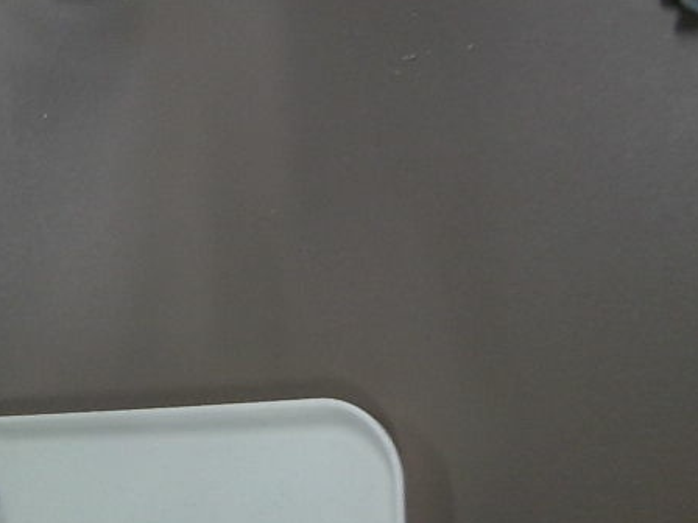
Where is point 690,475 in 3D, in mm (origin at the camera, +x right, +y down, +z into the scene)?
(122, 77, 254)

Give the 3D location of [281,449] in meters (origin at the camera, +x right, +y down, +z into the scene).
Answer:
(-0.029, 0.082, 0.312)

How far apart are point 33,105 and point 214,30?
118 millimetres

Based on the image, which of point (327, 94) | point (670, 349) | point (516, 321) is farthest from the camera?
point (327, 94)

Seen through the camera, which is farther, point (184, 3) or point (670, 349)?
point (184, 3)

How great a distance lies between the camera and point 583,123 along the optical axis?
0.961 feet

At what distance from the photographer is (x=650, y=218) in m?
0.276

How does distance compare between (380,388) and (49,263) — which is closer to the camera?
(380,388)

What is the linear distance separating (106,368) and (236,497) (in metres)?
0.095

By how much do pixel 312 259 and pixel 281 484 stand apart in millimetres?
100

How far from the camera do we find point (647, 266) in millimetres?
273

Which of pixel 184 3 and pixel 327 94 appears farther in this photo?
pixel 184 3

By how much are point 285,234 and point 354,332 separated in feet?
0.190

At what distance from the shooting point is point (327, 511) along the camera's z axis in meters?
0.299

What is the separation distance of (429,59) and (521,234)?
0.299 ft

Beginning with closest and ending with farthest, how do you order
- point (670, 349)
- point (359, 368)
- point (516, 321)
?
1. point (670, 349)
2. point (516, 321)
3. point (359, 368)

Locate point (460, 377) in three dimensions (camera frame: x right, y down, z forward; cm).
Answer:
(4.5, 4.7, 29.1)

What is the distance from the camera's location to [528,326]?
0.285 m

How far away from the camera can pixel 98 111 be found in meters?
0.389

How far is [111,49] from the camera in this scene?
1.293 feet

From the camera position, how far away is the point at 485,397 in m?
0.286

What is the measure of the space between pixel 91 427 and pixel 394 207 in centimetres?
18.2

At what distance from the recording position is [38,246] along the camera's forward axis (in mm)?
387
